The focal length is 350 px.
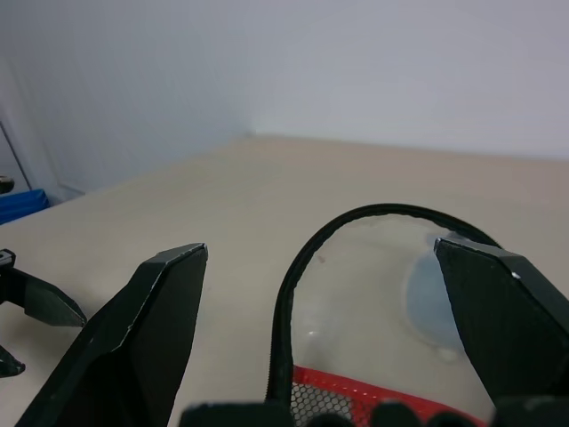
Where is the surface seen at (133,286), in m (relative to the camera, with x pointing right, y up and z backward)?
(-0.029, -0.015, -0.069)

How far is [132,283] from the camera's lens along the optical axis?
7.0cm

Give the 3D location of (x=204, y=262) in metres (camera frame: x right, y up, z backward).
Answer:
(-0.021, -0.014, -0.100)

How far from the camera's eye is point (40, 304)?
10.23 inches

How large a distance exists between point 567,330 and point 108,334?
3.03 inches

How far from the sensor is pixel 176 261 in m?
0.08

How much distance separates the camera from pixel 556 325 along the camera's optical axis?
59 mm

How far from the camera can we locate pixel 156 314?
67 mm

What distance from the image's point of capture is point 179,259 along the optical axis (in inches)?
3.19

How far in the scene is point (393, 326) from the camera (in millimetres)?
263

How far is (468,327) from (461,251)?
0.061ft

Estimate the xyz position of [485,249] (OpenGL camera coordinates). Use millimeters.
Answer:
(48, -8, -82)

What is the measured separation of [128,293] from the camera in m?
0.07

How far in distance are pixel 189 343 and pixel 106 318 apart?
0.093 ft

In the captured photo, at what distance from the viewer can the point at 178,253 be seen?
0.09 m

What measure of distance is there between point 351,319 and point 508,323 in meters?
0.21
